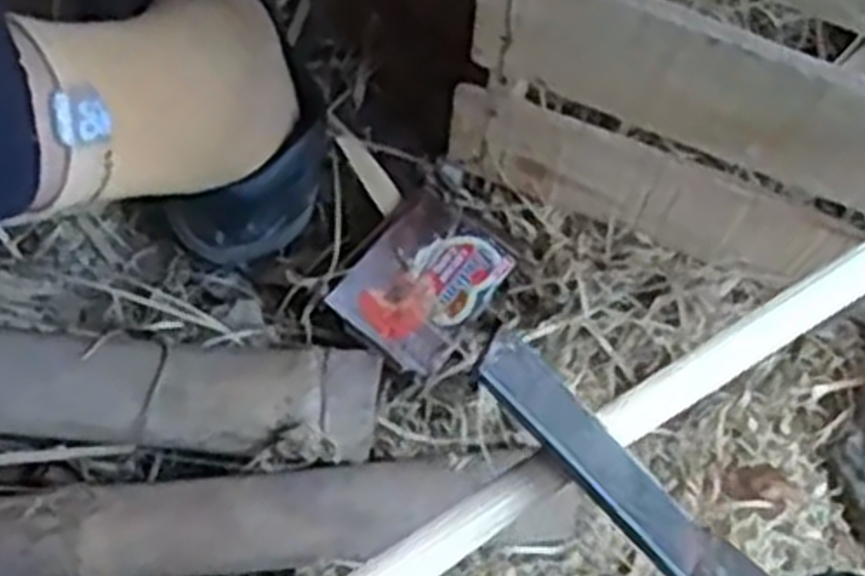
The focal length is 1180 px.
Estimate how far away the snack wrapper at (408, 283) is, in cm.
62.4
